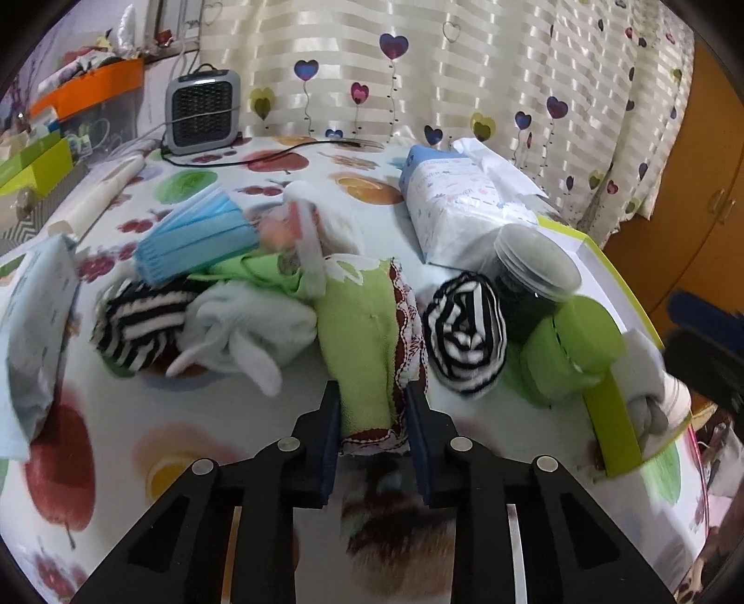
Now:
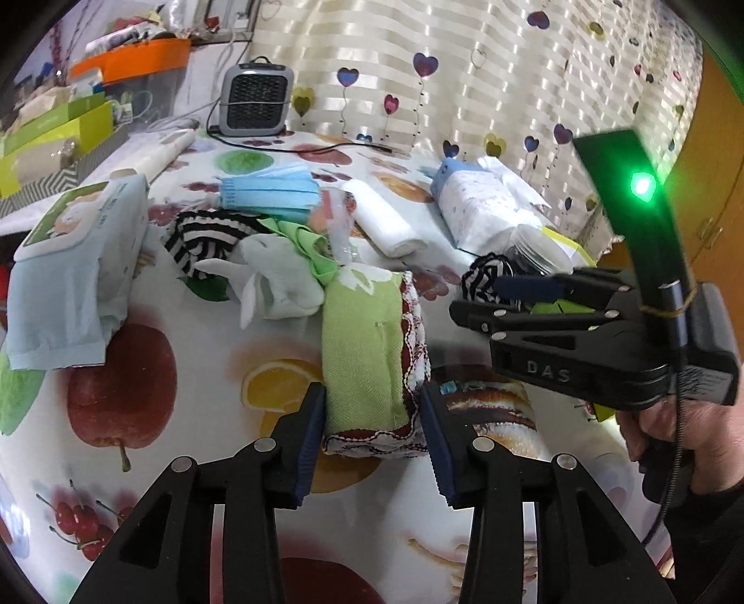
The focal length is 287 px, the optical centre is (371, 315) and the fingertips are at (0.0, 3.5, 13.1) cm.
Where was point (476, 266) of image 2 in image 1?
[443, 294]
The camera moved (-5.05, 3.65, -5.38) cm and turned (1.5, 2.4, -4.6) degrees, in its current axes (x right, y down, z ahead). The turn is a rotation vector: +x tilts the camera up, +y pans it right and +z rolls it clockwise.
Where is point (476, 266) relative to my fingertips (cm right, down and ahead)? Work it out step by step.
Match in image 1: (443, 294)
Lens distortion: too large to triangulate
Depth by eye: about 22.4 cm
Right of the camera: about 8.7 cm
Down from the camera: about -4.1 cm
From the fingertips = (right, down, depth) - fingertips = (8.7, -4.1, 22.4) - (0.0, 3.5, 13.1) = (8.7, -7.6, 9.3) cm
Between the fingers? no
